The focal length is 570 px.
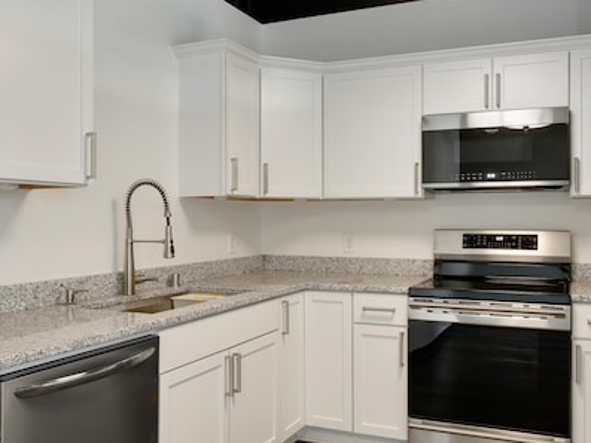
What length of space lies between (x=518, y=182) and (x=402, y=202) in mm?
802

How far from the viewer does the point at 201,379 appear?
231cm

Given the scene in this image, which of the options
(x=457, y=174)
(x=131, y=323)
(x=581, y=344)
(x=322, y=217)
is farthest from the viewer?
(x=322, y=217)

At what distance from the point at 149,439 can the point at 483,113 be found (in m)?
2.22

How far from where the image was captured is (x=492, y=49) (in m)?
2.97

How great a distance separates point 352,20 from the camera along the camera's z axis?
12.3 ft

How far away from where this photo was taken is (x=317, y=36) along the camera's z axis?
12.7ft

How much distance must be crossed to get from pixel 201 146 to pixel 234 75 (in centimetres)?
42

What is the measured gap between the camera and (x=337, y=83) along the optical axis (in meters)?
3.38

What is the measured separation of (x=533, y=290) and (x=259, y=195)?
1.56 m

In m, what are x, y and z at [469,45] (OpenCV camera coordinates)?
(1.06, -1.08, 3.43)

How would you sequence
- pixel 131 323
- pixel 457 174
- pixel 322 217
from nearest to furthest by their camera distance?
1. pixel 131 323
2. pixel 457 174
3. pixel 322 217

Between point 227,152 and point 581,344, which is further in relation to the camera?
point 227,152

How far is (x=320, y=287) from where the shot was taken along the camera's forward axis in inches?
122

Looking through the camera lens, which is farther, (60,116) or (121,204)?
(121,204)

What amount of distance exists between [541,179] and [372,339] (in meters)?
1.20

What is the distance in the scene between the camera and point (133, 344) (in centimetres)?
195

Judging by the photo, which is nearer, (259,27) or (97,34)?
(97,34)

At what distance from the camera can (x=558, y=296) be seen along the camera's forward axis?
2559 millimetres

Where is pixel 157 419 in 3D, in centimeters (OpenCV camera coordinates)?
(-48, 70, 205)

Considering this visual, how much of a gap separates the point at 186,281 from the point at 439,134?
1.59 meters

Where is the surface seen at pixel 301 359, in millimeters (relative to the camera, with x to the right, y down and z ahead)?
(36, 750, 3125)

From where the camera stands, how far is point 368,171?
331 cm
